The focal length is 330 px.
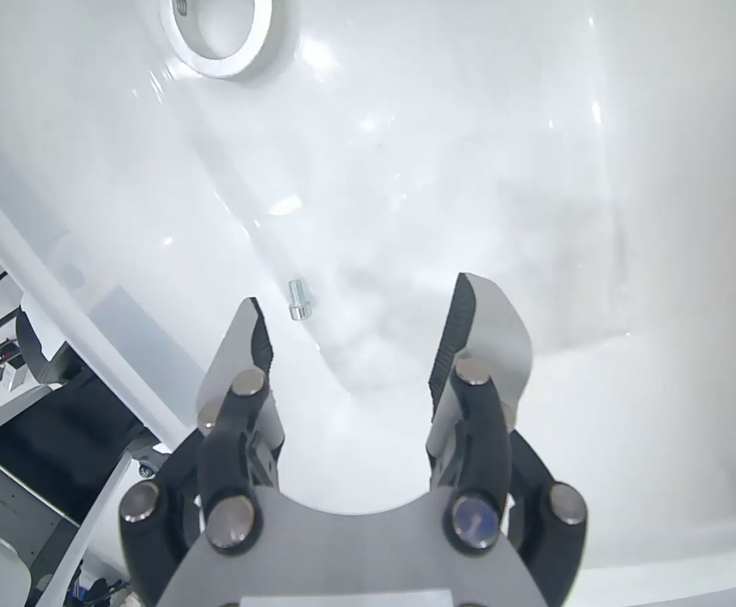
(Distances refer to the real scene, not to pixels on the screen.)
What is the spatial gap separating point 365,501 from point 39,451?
62.1 centimetres

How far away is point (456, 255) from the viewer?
17.3 centimetres

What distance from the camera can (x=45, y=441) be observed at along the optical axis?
1.844 ft

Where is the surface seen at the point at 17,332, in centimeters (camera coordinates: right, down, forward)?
(-74.5, 6.5, 65.9)

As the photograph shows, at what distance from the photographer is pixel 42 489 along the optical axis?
1.736 feet

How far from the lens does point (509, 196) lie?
0.495 feet

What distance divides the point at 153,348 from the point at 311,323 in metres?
0.138

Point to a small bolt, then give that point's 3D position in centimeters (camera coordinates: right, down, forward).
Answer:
[300,300], at (-4.3, -0.1, 20.8)

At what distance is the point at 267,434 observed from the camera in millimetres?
86

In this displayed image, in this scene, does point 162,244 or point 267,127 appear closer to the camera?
point 267,127

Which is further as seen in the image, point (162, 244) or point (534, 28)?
point (162, 244)

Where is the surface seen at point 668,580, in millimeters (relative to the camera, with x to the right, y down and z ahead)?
(283, 264, 288)

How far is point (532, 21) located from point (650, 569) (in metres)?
0.440

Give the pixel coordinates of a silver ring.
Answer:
[222, 13]

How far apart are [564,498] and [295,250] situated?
16.5 cm

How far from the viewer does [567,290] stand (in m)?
0.171

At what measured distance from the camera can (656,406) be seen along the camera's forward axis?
0.200m

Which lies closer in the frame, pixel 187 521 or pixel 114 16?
pixel 187 521

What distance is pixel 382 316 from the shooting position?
205mm
